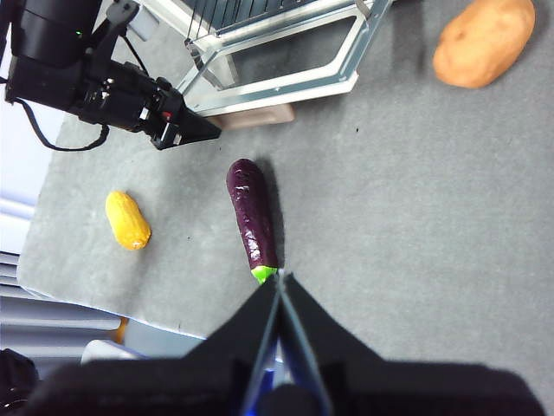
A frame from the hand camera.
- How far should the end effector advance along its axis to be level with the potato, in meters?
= 0.240
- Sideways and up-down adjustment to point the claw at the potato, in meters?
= 0.169 to the right; 0.085 up
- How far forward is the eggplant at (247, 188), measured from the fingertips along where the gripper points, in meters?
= 0.323
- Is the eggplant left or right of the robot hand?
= left
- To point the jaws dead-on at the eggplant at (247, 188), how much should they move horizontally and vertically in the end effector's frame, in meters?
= 0.043 to the left; 0.074 down
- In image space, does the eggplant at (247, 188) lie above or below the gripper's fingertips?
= above
